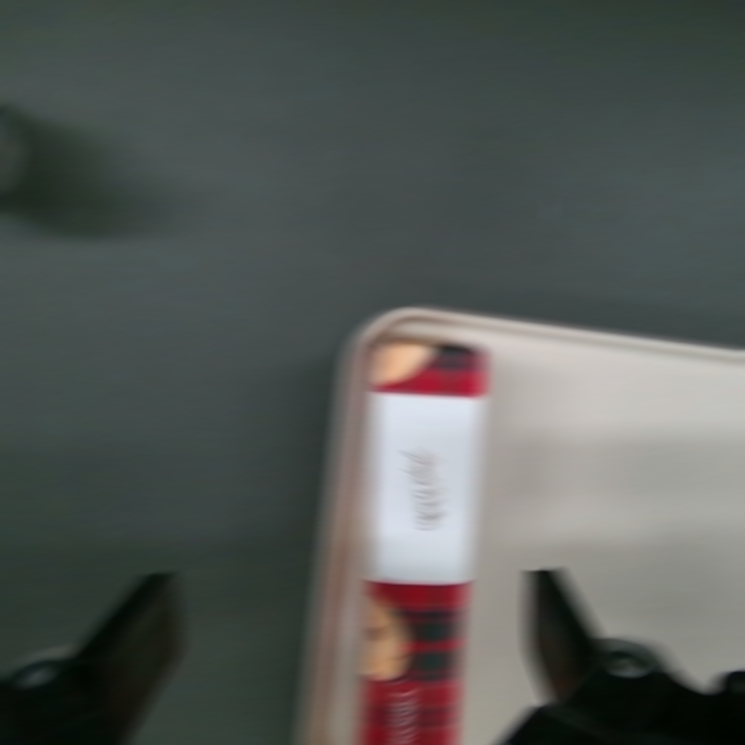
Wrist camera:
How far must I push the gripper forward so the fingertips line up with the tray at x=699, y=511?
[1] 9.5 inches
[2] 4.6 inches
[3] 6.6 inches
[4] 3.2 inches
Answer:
2
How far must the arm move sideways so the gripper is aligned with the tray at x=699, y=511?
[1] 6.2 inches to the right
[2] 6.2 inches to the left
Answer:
1
